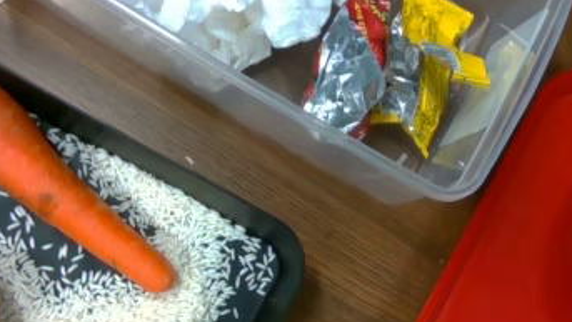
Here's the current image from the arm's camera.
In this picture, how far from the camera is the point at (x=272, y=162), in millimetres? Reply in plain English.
335 millimeters.
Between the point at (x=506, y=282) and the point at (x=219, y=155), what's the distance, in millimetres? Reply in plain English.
It's about 195 millimeters.
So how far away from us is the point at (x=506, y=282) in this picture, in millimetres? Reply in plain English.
Roughly 327 millimeters.
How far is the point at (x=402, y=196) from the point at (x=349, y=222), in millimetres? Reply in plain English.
About 45 millimeters.
